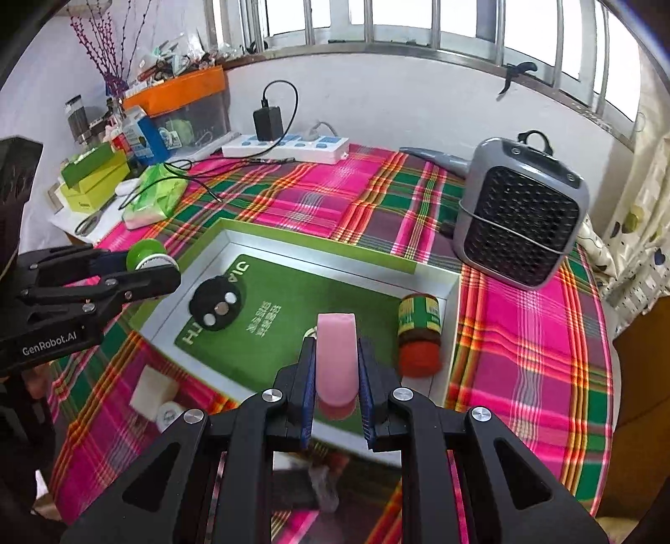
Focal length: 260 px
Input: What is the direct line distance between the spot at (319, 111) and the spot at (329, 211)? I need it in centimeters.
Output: About 39.3 cm apart.
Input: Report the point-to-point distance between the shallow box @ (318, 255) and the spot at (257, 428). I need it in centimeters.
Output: 18.2 cm
